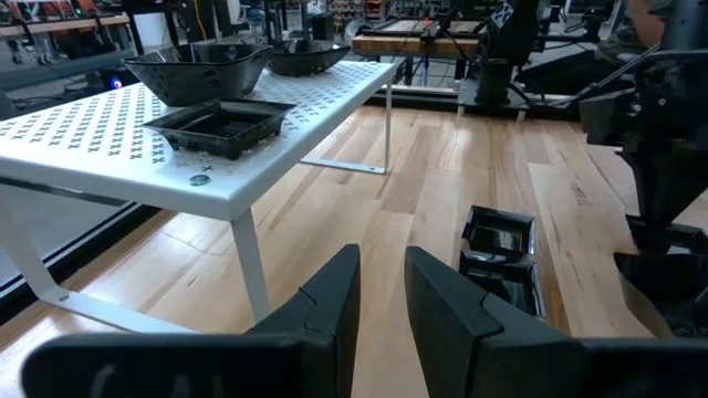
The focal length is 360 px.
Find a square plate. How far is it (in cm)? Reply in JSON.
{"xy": [221, 119], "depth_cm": 23.4}
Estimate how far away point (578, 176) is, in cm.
46.4
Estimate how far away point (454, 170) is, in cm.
48.1
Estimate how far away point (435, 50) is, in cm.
165.5
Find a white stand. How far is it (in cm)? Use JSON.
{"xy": [100, 134], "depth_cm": 22.7}
